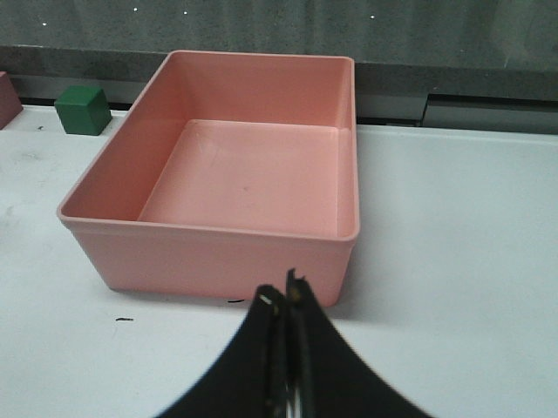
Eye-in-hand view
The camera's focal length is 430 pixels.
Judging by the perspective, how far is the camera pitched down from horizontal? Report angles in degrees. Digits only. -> 44
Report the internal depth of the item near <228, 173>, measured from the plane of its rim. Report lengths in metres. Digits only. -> 0.098
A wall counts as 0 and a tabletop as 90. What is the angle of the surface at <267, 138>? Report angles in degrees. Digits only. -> 89
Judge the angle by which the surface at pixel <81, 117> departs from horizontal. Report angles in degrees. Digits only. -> 89
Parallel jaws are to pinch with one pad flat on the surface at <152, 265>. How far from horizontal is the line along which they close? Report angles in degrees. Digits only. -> 4
